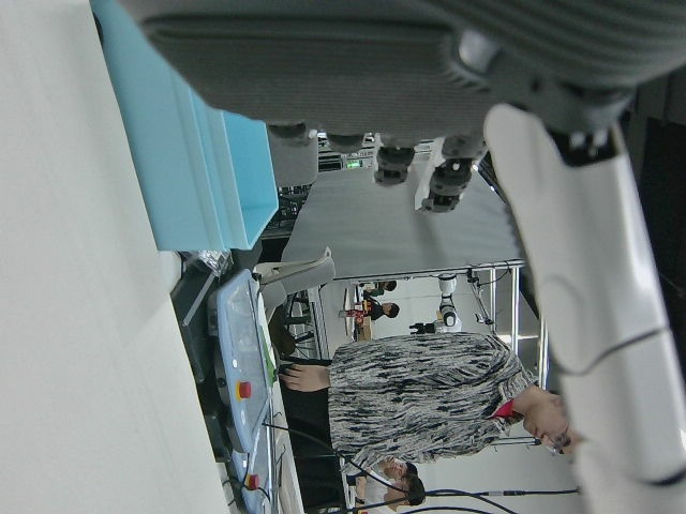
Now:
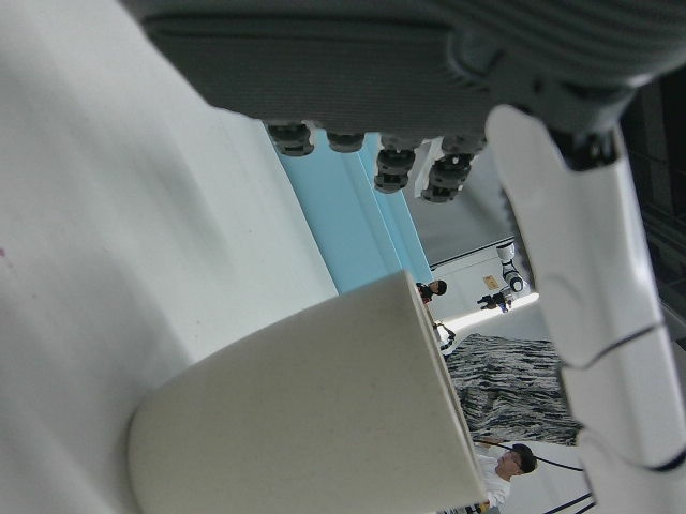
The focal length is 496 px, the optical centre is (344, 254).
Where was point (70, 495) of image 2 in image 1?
out of view
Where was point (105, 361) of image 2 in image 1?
out of view
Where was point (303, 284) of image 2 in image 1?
[73, 201]
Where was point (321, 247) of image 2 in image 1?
[144, 187]
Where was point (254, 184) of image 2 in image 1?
[31, 86]
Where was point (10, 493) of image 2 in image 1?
out of view
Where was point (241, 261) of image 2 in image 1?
out of view
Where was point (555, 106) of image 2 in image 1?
on the gripper
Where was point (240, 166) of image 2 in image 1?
[12, 61]
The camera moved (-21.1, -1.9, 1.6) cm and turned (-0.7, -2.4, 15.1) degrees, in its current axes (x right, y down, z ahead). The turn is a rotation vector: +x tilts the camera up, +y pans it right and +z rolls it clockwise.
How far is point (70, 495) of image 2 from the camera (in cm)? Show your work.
In image 1: out of view, so can't triangulate
Estimated depth ≈ 13.9 cm
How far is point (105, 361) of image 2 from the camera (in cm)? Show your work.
In image 1: out of view, so can't triangulate
Estimated depth ≈ 17.2 cm
